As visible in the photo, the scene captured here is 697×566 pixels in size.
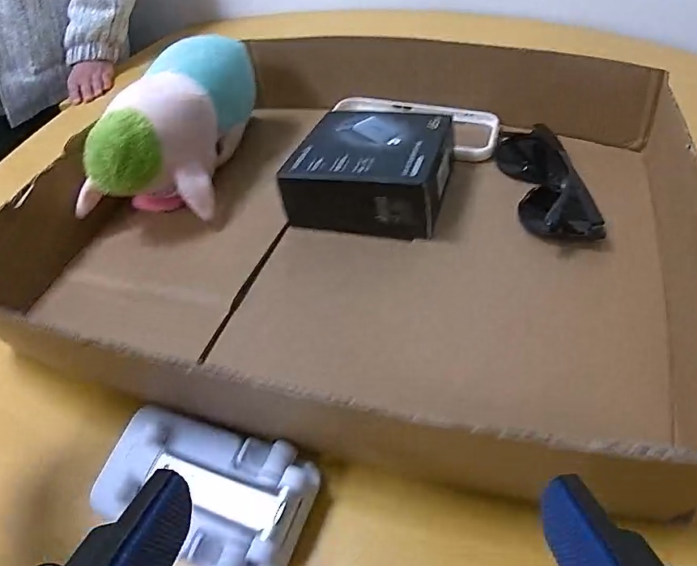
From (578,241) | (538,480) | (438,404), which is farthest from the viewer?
(578,241)

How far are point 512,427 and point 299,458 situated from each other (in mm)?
100

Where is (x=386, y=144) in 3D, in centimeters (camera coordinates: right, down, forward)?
(2.5, -9.2, 32.3)

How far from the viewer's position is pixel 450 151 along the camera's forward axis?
35.1 cm

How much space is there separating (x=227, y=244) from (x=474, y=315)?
0.174m

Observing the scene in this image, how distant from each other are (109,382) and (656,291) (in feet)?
1.044

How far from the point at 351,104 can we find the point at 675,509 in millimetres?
412

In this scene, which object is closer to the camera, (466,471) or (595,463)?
(595,463)

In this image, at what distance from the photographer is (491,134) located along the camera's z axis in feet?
1.270

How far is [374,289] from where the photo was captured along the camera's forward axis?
0.958ft

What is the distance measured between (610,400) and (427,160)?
177 millimetres

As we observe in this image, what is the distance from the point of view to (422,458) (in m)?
0.173

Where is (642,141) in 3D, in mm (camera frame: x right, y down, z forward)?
(252, -130, 369)

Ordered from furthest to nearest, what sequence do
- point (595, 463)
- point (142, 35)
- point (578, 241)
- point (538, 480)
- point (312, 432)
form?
point (142, 35)
point (578, 241)
point (312, 432)
point (538, 480)
point (595, 463)

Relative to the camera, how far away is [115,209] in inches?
15.56

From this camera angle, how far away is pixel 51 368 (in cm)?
27.9

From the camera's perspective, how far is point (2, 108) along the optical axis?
77.9 cm

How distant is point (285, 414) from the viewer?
0.179 m

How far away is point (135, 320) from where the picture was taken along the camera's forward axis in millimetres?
299

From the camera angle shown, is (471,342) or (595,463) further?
(471,342)

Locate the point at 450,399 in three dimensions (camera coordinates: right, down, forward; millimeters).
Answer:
(49, 56, 233)

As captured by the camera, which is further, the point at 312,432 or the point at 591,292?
the point at 591,292

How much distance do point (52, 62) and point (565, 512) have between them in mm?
1027
